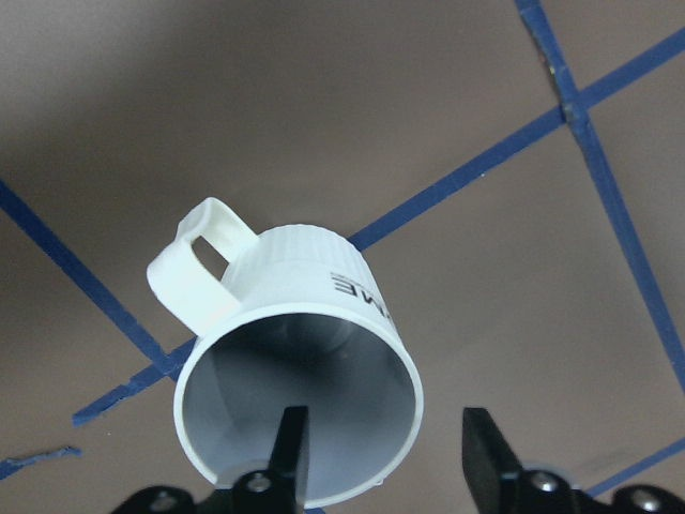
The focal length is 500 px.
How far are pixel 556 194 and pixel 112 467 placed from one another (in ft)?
0.980

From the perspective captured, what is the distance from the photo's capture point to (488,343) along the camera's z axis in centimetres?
30.1

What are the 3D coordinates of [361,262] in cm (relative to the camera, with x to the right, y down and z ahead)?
(0.5, 0.3, 23.4)

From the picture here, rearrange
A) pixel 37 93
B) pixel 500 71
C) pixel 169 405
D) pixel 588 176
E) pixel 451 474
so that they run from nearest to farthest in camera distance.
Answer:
1. pixel 37 93
2. pixel 500 71
3. pixel 588 176
4. pixel 169 405
5. pixel 451 474

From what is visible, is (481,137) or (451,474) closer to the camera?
(481,137)

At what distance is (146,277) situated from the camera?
0.254 meters

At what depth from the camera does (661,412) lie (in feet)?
1.129

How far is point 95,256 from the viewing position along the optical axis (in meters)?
0.246

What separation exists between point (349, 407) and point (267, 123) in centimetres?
13.5

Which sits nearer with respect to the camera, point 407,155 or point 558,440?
point 407,155

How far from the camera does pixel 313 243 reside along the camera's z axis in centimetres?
22.2

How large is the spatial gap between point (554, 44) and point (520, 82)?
22 mm

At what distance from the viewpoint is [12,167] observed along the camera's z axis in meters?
0.225

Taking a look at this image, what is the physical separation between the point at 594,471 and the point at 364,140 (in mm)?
294

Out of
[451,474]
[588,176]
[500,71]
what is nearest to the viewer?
[500,71]

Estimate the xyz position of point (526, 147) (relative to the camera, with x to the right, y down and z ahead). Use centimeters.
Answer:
(8.9, -5.6, 25.4)

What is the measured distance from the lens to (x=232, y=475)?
0.117m

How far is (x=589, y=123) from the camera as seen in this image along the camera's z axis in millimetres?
253

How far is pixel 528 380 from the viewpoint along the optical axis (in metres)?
0.317

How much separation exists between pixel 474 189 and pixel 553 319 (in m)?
0.101

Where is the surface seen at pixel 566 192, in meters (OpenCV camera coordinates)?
(0.115, -0.035, 0.268)

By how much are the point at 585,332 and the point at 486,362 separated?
0.065m
